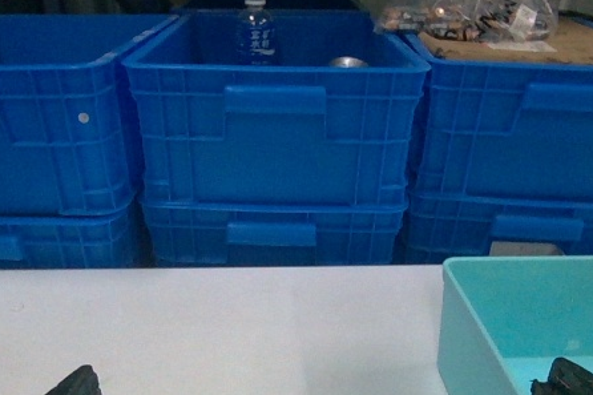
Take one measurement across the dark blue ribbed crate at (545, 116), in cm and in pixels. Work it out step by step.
Actual size ≈ 16.0 cm
Edge pixels: (542, 200), (548, 64)
Size in pixels = √((548 - 542)² + (200 - 64)²) = 136 px
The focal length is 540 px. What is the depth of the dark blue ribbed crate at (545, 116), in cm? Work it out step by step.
Depth = focal length · actual size / size in pixels = 540 · 16.0 / 136 = 63.5 cm
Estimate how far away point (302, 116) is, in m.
0.564
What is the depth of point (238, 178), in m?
0.607
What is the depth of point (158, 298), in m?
0.551
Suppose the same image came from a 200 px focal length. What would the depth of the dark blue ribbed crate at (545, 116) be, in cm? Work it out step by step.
Depth = focal length · actual size / size in pixels = 200 · 16.0 / 136 = 23.5 cm
